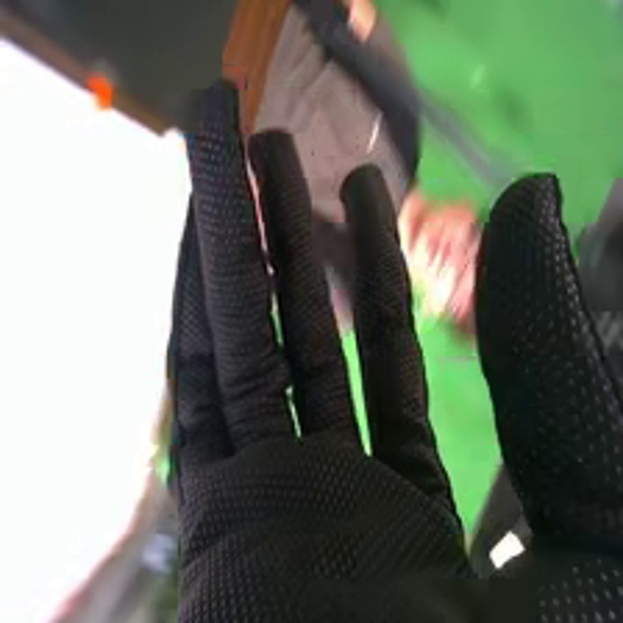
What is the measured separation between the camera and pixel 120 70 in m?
0.19

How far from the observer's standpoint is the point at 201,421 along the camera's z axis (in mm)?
91

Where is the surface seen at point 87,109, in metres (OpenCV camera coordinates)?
(-0.131, -0.065, 0.180)

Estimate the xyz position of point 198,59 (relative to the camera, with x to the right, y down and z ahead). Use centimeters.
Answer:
(-9.2, -11.2, 24.9)

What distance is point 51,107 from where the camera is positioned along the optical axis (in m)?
0.16

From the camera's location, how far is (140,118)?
8.45 inches

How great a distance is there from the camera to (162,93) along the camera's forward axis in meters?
0.23

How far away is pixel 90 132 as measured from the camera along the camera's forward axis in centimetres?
18.5

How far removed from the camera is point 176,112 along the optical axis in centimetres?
24.2

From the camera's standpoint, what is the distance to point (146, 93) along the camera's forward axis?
21.3 centimetres

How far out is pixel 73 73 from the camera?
0.17 m

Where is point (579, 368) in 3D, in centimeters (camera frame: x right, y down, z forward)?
(4.9, 0.6, 5.7)
